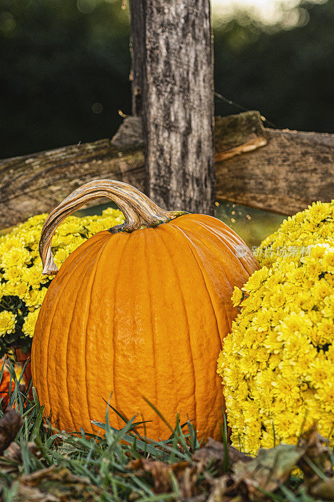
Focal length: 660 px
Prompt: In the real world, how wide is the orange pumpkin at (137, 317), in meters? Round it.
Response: 0.34

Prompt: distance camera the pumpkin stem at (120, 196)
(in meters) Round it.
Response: 1.08

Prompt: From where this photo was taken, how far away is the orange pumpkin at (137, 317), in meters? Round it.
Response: 0.97

